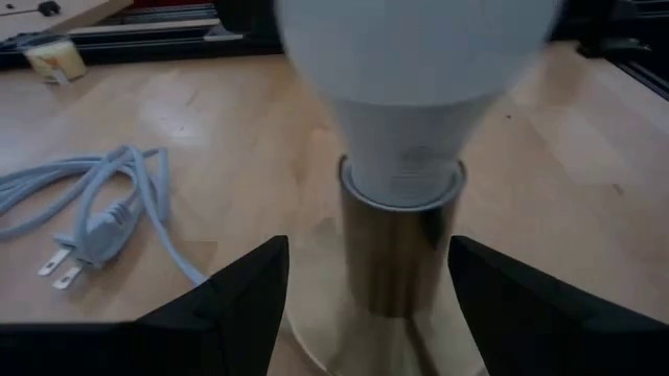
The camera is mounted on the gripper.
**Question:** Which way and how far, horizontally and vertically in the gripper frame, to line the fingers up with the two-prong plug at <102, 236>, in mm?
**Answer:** 140 left and 32 down

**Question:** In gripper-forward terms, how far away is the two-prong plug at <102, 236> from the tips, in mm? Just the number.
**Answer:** 69

